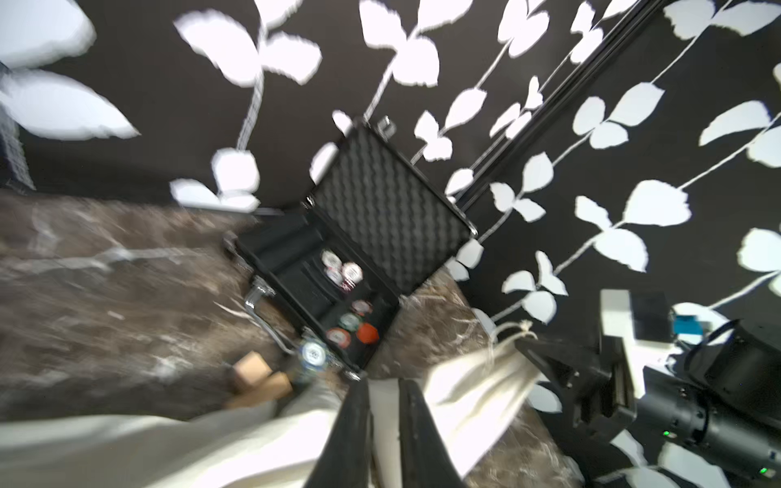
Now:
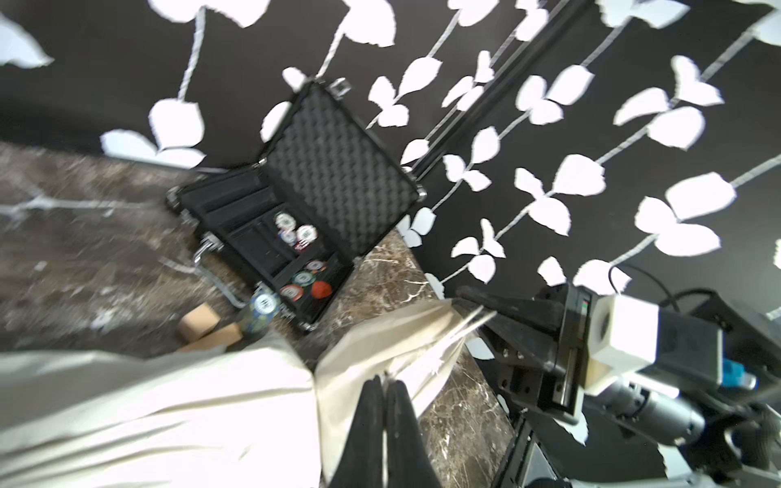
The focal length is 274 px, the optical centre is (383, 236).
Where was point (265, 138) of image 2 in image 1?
[313, 178]
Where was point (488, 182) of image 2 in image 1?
[543, 211]
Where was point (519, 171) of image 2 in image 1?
[579, 199]
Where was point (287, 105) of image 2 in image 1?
[334, 146]
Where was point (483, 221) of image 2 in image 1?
[539, 254]
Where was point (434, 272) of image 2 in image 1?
[483, 308]
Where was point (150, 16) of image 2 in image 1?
[219, 81]
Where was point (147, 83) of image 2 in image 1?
[207, 136]
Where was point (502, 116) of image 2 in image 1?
[555, 141]
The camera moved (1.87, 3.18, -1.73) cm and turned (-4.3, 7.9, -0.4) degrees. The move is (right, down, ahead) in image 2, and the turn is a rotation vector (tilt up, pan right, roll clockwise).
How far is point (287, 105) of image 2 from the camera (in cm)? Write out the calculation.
Match in image 1: (334, 146)
Lens distortion: small, but non-square pixels can throw off triangulation
Depth by eye ≈ 53.5 cm
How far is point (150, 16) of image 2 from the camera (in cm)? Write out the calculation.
Match in image 1: (219, 81)
Lens distortion: small, but non-square pixels can throw off triangulation
Depth by eye ≈ 34.5 cm
